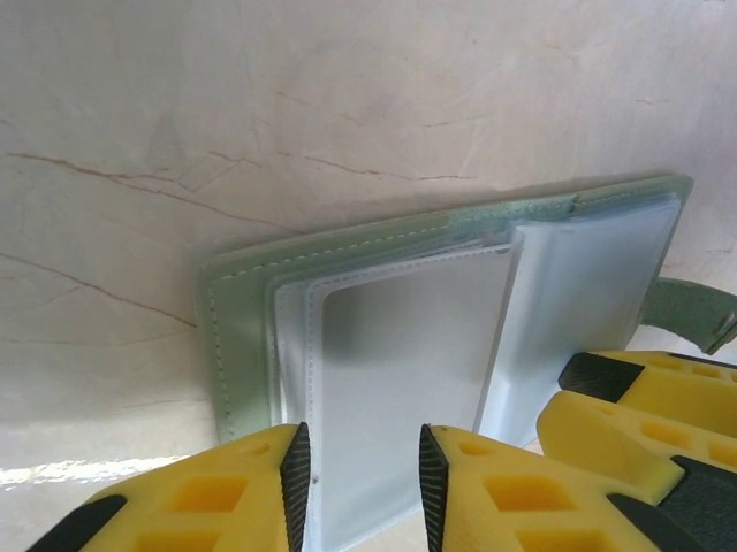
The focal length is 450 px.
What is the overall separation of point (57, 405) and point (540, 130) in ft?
0.403

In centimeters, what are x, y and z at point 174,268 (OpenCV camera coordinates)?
(-3.5, -0.2, 8.5)

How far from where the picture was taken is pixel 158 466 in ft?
0.340

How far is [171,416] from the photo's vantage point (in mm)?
99

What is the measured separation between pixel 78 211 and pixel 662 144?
6.18 inches

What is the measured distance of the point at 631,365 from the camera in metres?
0.151

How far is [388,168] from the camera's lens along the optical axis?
97 millimetres

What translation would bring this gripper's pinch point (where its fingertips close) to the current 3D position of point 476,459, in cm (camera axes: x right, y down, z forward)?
(1.8, -0.6, -2.0)

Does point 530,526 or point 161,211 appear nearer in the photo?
point 530,526

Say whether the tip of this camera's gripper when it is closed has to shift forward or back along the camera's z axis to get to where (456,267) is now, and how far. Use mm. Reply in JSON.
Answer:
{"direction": "forward", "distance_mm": 23}

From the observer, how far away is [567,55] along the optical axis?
105 millimetres

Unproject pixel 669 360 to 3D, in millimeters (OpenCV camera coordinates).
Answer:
(108, 29, 157)

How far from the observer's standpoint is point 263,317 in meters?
0.095

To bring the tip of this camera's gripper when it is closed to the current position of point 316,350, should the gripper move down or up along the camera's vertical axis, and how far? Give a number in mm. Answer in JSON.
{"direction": "up", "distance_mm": 18}

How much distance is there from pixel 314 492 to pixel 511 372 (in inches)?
2.83

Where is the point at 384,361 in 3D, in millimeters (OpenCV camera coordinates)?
(6, 22, 116)

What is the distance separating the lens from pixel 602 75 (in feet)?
0.372

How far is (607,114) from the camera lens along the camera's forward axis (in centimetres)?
12.1

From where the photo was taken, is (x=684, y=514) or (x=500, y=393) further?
(x=500, y=393)

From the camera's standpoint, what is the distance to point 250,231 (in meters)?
0.088

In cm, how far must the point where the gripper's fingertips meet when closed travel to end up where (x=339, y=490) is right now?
5.0

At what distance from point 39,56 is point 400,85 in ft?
0.194

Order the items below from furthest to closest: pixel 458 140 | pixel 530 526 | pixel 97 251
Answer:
pixel 458 140
pixel 97 251
pixel 530 526

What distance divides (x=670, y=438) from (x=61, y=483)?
140 millimetres

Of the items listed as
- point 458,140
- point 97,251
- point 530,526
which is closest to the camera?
point 530,526

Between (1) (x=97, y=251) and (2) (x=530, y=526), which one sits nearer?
(2) (x=530, y=526)

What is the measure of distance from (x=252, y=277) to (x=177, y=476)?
0.126ft
